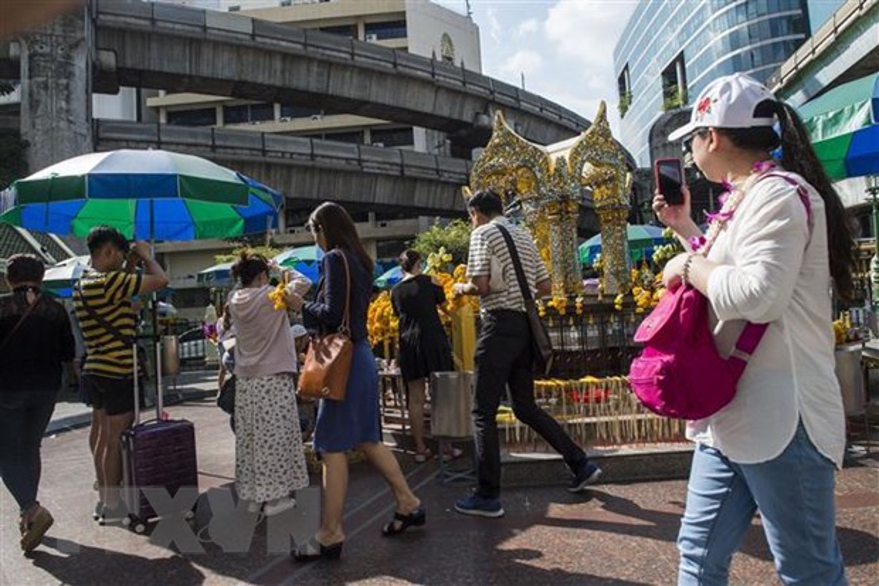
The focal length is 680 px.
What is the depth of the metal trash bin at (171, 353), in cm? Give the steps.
Edge pixels: (169, 334), (172, 376)
Real size: about 40.6 cm
Size in pixels = sqrt((172 - 169)^2 + (376 - 334)^2) = 42 px
Distance = focal length * real size / size in pixels = 680 * 40.6 / 42 = 657.3 cm
